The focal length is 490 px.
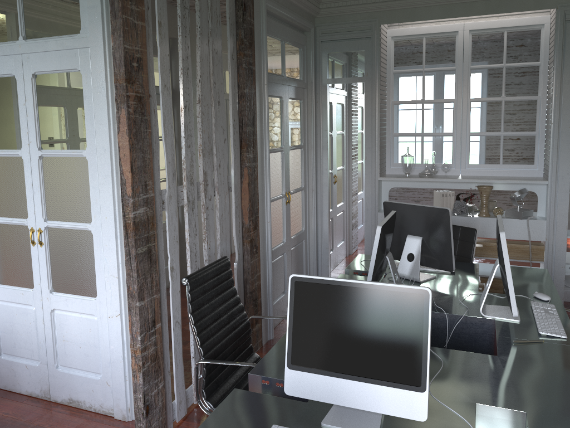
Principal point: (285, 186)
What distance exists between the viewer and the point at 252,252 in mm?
3684

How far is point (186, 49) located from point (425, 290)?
2003mm

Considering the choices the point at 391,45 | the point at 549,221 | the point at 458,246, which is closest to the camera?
the point at 458,246

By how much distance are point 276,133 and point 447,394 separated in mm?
2755

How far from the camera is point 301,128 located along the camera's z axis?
479cm

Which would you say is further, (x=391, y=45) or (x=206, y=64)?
(x=391, y=45)

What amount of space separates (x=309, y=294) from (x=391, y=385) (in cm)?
39

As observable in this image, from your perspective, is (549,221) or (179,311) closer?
(179,311)

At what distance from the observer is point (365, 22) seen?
470 centimetres

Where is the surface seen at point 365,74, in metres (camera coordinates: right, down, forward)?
(0.78, -1.08, 4.77)

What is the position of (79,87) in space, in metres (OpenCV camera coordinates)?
(-1.16, -0.56, 2.79)

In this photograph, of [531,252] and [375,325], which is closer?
[375,325]

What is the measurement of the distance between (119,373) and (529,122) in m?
4.06

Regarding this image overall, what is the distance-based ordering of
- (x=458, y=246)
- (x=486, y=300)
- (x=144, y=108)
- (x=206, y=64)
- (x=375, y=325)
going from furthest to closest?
(x=458, y=246) → (x=206, y=64) → (x=486, y=300) → (x=144, y=108) → (x=375, y=325)

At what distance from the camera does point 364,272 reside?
339 cm

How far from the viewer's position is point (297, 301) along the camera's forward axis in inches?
67.6

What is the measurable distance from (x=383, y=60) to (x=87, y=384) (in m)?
3.74

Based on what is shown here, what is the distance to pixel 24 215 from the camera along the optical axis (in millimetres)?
3079

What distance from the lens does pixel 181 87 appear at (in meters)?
2.85

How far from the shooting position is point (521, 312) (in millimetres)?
2591

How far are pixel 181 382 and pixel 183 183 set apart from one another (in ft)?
3.87

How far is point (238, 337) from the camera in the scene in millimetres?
2642

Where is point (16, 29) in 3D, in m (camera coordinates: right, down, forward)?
(-1.58, -0.92, 2.91)
